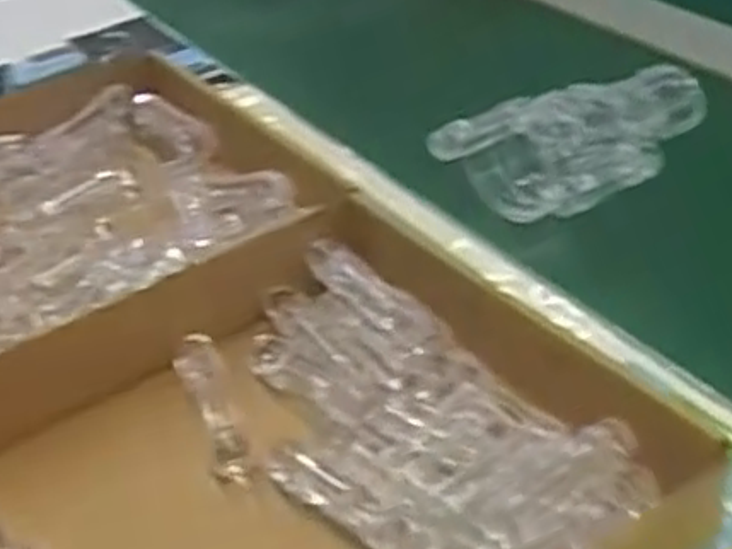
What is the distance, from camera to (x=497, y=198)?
0.697 meters

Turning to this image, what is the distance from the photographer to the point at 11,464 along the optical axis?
54.6 centimetres

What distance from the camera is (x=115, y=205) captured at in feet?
2.319

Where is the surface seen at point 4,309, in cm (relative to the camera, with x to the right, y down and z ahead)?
(-19.9, 1.8, 61.8)

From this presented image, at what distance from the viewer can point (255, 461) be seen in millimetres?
525

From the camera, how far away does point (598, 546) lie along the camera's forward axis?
42.9 cm

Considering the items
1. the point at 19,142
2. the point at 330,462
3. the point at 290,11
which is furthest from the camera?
the point at 290,11

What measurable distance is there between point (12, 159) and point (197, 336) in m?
0.235

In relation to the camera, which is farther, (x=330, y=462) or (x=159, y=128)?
(x=159, y=128)

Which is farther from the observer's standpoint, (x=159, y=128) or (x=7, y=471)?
(x=159, y=128)

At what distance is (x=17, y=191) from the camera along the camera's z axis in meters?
0.721

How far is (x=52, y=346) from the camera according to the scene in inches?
21.38

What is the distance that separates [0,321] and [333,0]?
590 millimetres

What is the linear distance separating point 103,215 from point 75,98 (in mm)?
136

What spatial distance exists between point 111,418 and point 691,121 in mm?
454

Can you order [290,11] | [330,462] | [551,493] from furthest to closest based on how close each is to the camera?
[290,11]
[330,462]
[551,493]

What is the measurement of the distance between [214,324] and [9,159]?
23.0cm

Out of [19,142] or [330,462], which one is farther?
[19,142]

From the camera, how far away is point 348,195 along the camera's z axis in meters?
0.618

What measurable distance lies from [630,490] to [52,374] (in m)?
0.281

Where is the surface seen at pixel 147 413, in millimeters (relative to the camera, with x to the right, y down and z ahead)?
(-109, 69, 563)

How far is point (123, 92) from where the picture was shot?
0.782 metres

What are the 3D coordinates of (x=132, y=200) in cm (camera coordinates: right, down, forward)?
(-15.0, -4.8, 70.8)
